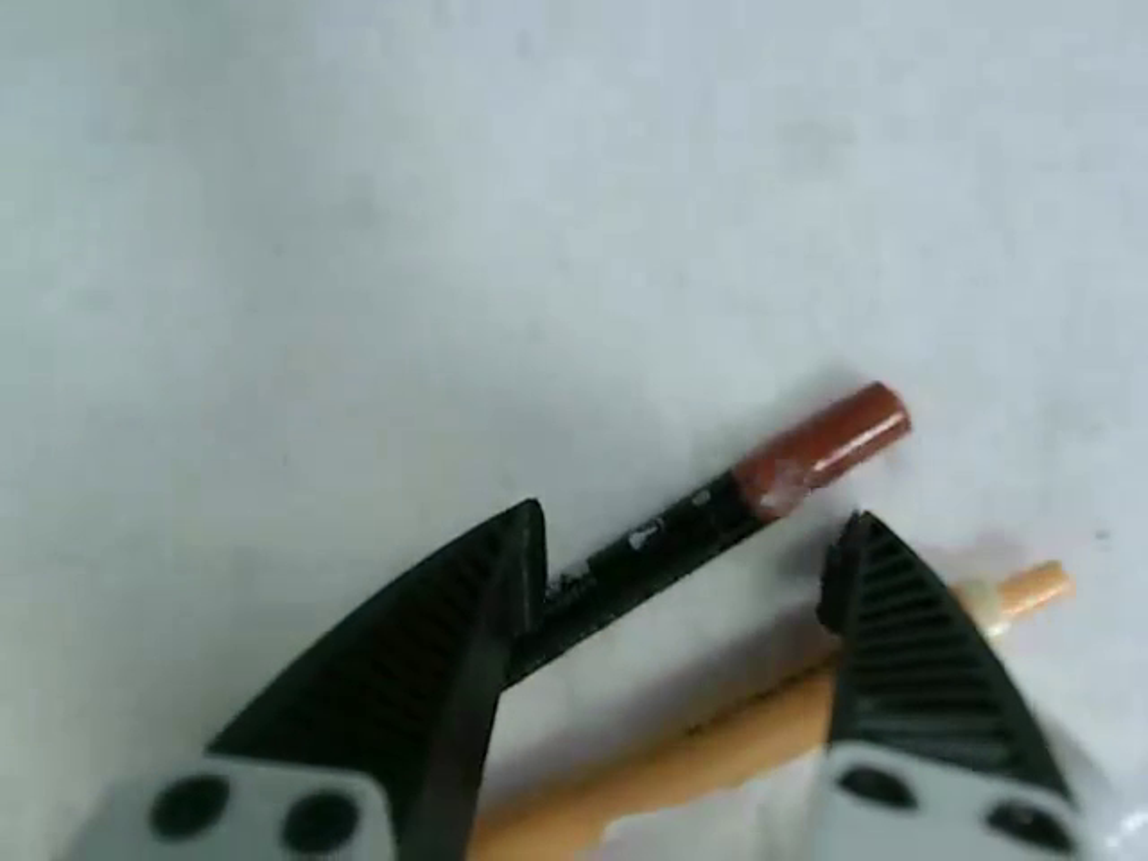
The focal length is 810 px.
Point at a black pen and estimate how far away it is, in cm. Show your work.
Position in the image: (682, 524)
Edge pixels: (529, 638), (899, 398)
Size in pixels = sqrt((899 - 529)**2 + (638 - 398)**2) = 441 px
Physical size ~ 7.6 cm
Distance = focal length * physical size / size in pixels = 810 * 7.6 / 441 = 14.0 cm
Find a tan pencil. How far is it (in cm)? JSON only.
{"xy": [718, 763], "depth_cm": 13.7}
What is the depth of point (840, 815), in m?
0.076
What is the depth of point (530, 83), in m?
0.148
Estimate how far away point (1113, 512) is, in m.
0.131
